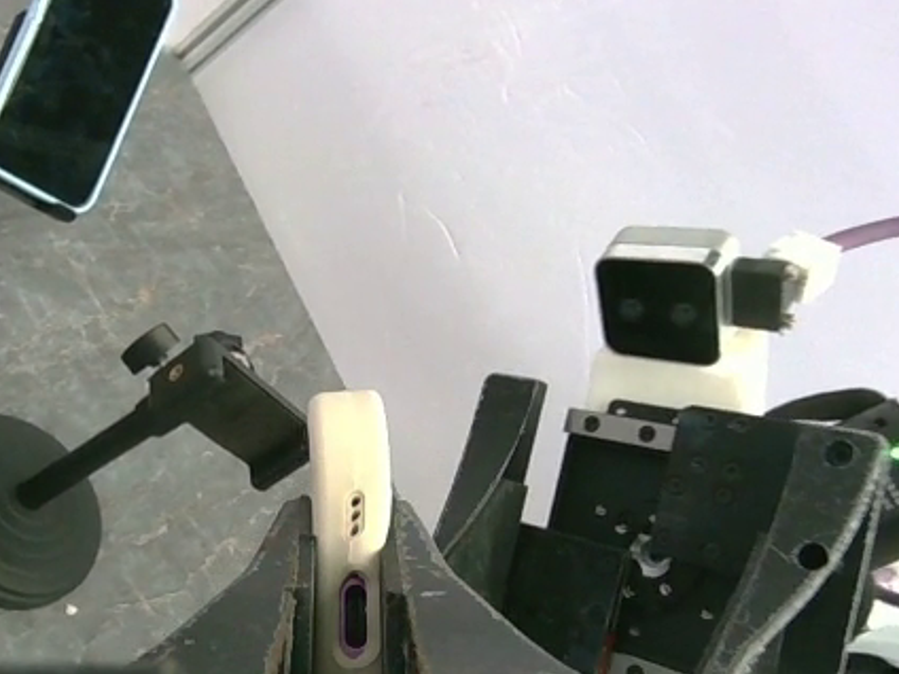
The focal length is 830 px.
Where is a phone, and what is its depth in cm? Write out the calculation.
Position in the image: (66, 87)
Opposite edges: (16, 38), (140, 93)
Size in pixels = √((140 - 16)² + (93 - 38)²) = 136 px
Real size ≈ 7.6 cm
Distance = focal length × real size / size in pixels = 830 × 7.6 / 136 = 46.4 cm
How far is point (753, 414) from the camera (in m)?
0.283
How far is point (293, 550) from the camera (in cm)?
11.8
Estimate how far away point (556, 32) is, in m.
0.816
